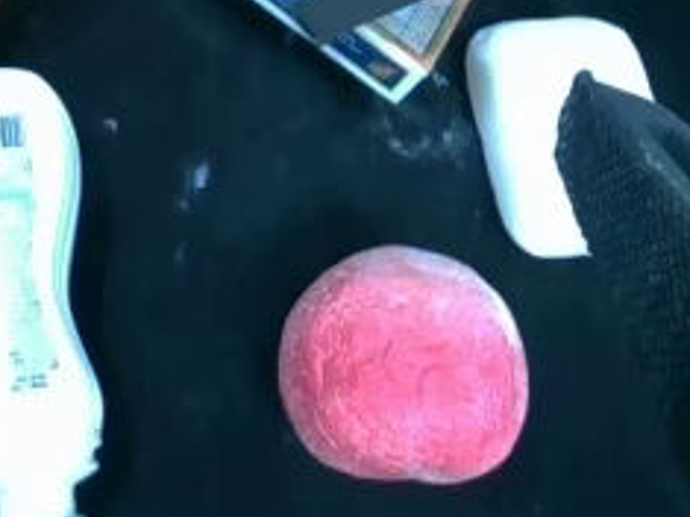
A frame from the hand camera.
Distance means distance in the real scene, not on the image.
how far the spot at (488,83) from the spot at (189,224) Approximately 12.0 centimetres
How much distance separates the camera from the spot at (488,83)? Approximately 35.2 centimetres
Verify: the spot at (242,113) has smaller depth from the camera than the spot at (154,465). Answer yes or no. No
